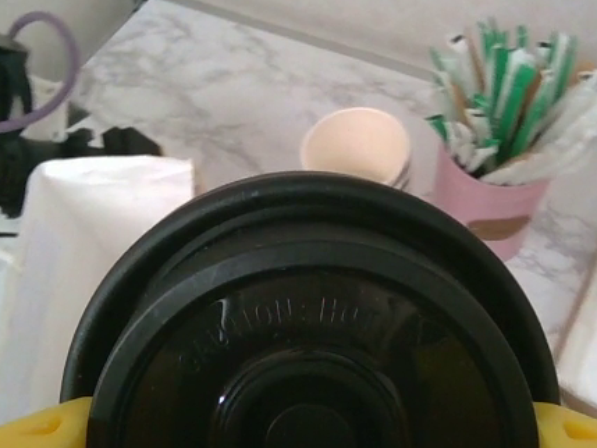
camera to the takeout coffee at column 308, row 345 distance pls -> approximately 0.08 m
Ranking pixel column 116, row 71 and pixel column 253, row 305 by distance from the camera, which comes out farther? -> pixel column 116, row 71
hey which is further back, pixel column 312, row 259 or pixel column 208, row 27 -> pixel column 208, row 27
What depth would a depth sensor at the camera report for pixel column 169, row 146? -> approximately 0.73 m
